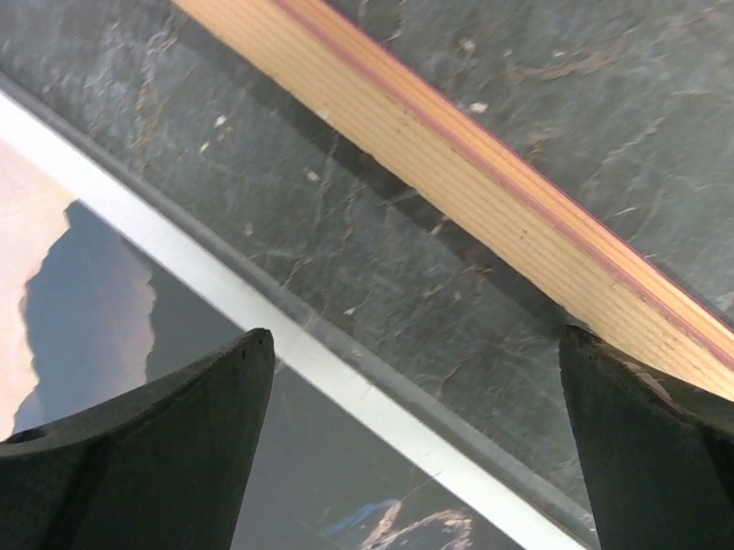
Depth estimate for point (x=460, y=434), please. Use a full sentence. From the look of it, point (x=460, y=434) is 16.9 centimeters from the camera.
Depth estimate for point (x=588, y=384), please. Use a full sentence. From the look of it, point (x=588, y=384) is 11.7 centimeters from the camera.
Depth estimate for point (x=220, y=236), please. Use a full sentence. From the look of it, point (x=220, y=236) is 17.0 centimeters from the camera.
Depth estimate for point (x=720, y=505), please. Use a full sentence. From the look of it, point (x=720, y=505) is 6.4 centimeters from the camera.
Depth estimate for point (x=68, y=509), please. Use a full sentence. From the look of it, point (x=68, y=509) is 6.7 centimeters from the camera.
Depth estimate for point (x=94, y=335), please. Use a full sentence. From the look of it, point (x=94, y=335) is 20.3 centimeters from the camera.
